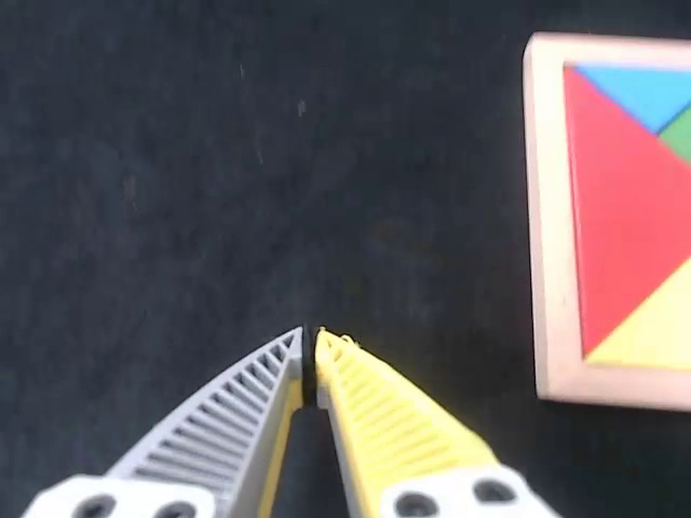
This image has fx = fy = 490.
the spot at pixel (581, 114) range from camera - 0.15 metres
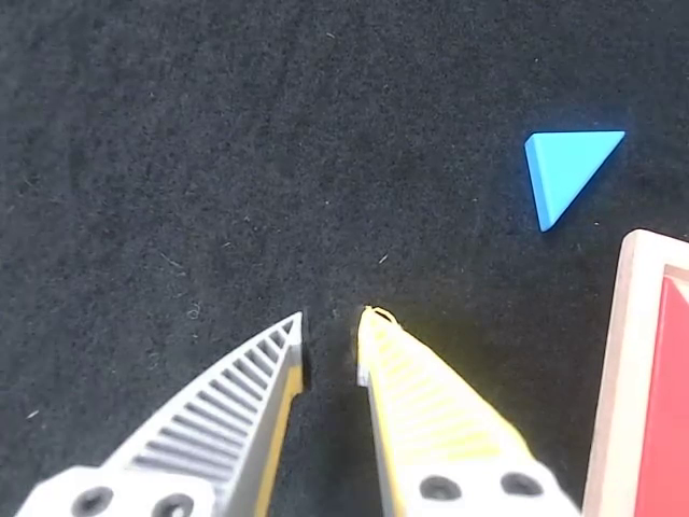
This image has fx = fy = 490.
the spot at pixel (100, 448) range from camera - 0.14 metres
